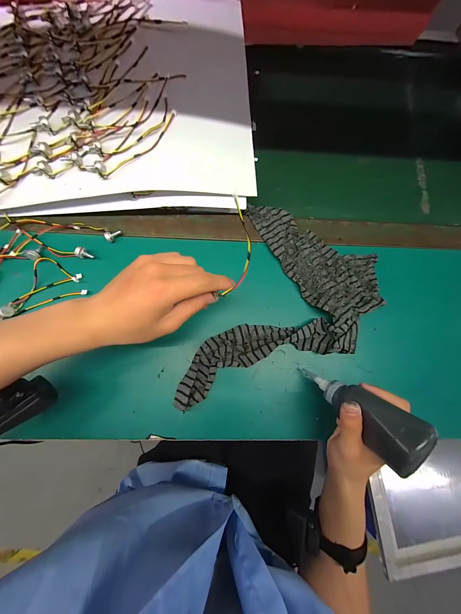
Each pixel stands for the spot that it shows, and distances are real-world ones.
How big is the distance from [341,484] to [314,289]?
260 millimetres

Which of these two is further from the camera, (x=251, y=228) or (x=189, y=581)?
(x=251, y=228)

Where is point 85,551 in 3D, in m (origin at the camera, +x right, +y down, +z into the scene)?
(-0.121, 0.204, 0.191)

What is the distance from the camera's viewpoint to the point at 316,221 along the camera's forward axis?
0.399 m

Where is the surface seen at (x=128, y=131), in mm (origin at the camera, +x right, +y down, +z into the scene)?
(-150, -258, 336)

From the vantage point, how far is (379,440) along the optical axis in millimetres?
234

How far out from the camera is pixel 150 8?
37.2 centimetres

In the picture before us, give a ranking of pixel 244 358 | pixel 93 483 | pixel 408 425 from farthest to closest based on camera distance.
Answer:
pixel 93 483, pixel 244 358, pixel 408 425

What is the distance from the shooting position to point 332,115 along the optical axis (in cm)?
48.2

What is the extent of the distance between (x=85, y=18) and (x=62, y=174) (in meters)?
0.260

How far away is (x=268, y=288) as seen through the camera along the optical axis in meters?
0.371

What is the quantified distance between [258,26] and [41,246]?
1.885 ft

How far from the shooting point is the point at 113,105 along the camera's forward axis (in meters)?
0.340

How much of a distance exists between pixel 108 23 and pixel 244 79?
0.225m

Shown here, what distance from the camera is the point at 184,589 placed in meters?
0.179

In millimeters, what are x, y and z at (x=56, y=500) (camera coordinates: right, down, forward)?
(-627, 699, 826)

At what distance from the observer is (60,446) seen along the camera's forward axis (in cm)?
87.8

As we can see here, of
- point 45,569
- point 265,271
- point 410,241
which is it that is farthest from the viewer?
point 410,241

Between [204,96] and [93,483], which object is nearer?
[204,96]

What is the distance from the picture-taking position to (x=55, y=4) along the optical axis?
363mm

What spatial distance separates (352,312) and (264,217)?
20.8 centimetres

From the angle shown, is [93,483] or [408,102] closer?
[408,102]

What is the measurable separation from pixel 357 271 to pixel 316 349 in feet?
0.486
